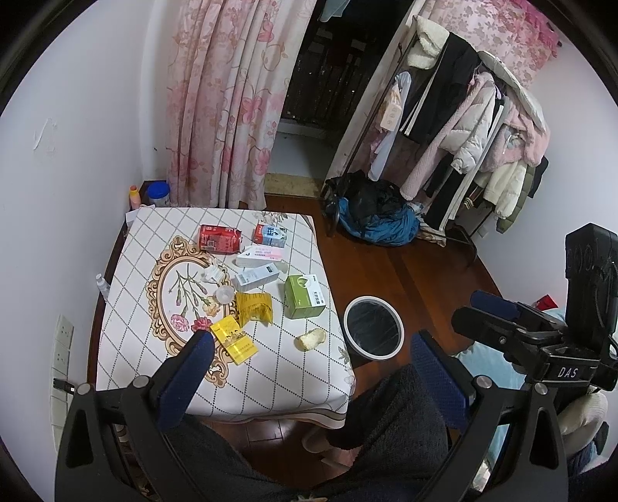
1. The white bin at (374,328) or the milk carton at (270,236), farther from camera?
The white bin
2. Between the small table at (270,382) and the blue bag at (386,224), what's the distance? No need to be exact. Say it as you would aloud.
One hundred seventeen centimetres
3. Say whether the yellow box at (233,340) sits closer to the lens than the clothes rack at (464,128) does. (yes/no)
Yes
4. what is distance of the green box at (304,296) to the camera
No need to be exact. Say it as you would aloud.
Fifty centimetres
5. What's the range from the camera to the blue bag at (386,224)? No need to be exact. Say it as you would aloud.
One hundred thirty-five centimetres
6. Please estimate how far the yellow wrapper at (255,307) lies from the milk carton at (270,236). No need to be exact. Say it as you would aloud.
Twenty-two centimetres
